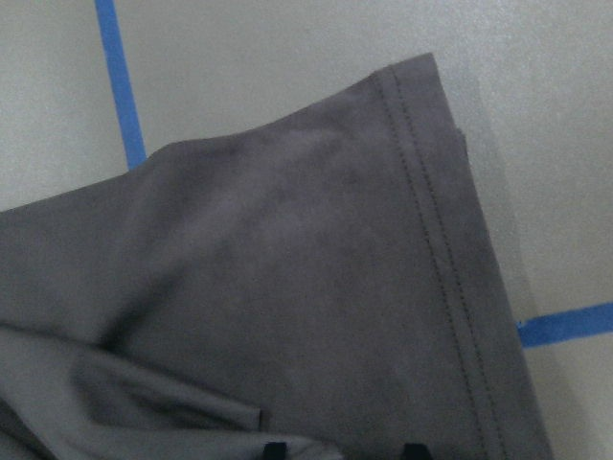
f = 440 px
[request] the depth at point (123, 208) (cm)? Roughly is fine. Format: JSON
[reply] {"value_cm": 20}
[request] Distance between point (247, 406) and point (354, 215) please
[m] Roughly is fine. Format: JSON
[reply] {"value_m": 0.09}
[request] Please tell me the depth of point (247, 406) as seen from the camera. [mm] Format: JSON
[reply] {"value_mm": 174}
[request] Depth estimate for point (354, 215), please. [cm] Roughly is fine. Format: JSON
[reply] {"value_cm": 17}
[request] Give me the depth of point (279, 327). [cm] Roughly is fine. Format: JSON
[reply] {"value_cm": 17}
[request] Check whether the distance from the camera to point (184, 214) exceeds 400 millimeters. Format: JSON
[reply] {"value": false}
